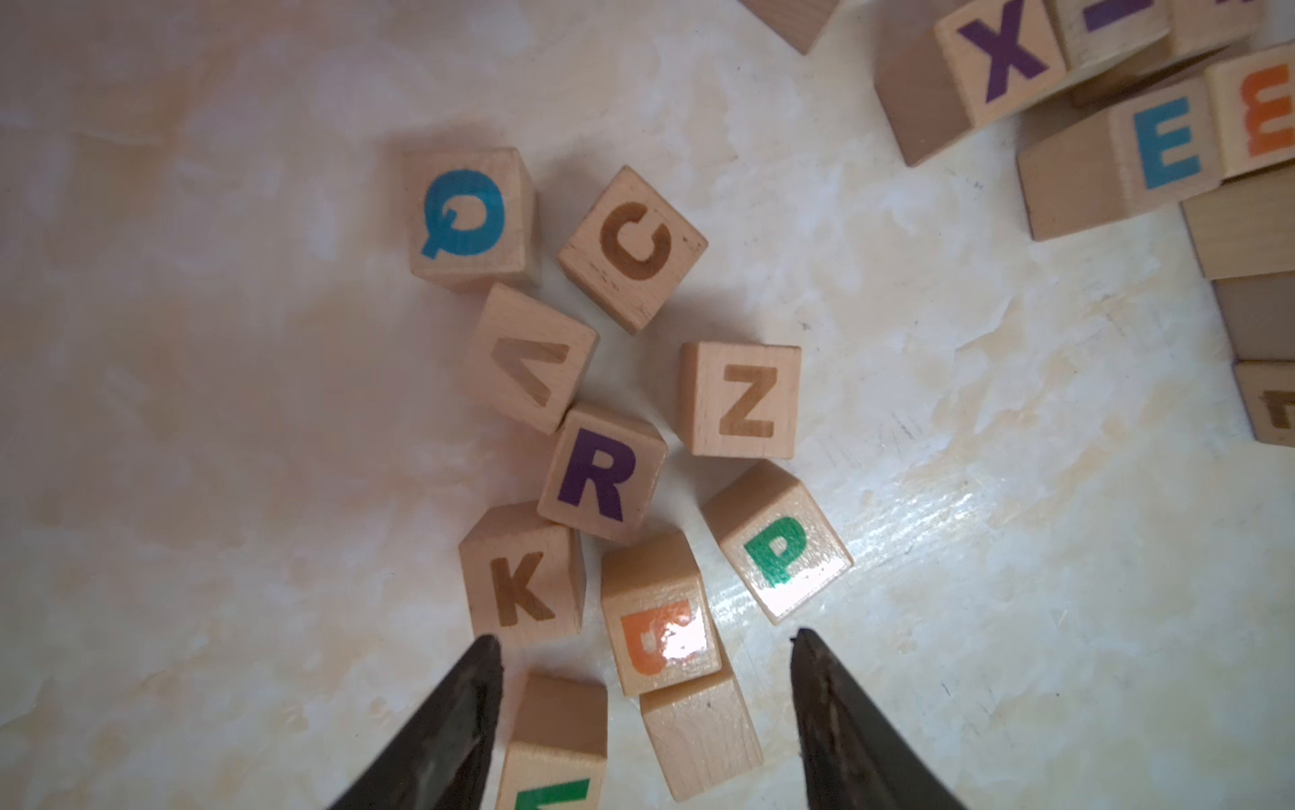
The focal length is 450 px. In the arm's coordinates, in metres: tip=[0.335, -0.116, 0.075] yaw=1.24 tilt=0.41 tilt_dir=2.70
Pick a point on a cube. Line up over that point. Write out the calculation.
Cube: at (775, 535)
Going straight down, the gripper lands at: (634, 576)
Offset right in the picture: about 0.040 m
Offset up in the picture: about 0.012 m
Picture right, in the arm's axes = (cos(yaw), sin(yaw)) = (cos(1.24), sin(1.24)) = (0.325, 0.946)
Picture up, in the arm's axes = (-sin(yaw), cos(yaw)) = (-0.946, 0.325)
Move = offset right * picture right + offset up * picture up = 0.040 * (0.325, 0.946) + 0.012 * (-0.946, 0.325) = (0.002, 0.042) m
Target = tip + move = (0.335, -0.116) + (0.002, 0.042) = (0.337, -0.074) m
Distance to move = sqrt(0.002^2 + 0.042^2) = 0.042 m
Lined up before the move (within 0.02 m)? 0.042 >= 0.02, so no
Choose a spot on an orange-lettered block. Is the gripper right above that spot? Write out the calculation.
Orange-lettered block: at (663, 636)
Going straight down, the gripper lands at: (634, 576)
Offset right in the picture: about 0.008 m
Offset up in the picture: about -0.015 m
Picture right, in the arm's axes = (cos(yaw), sin(yaw)) = (cos(1.24), sin(1.24)) = (0.325, 0.946)
Picture up, in the arm's axes = (-sin(yaw), cos(yaw)) = (-0.946, 0.325)
Move = offset right * picture right + offset up * picture up = 0.008 * (0.325, 0.946) + (-0.015) * (-0.946, 0.325) = (0.017, 0.003) m
Target = tip + move = (0.335, -0.116) + (0.017, 0.003) = (0.352, -0.113) m
Distance to move = sqrt(0.017^2 + 0.003^2) = 0.017 m
Lined up (within 0.02 m)? 0.017 < 0.02, so yes
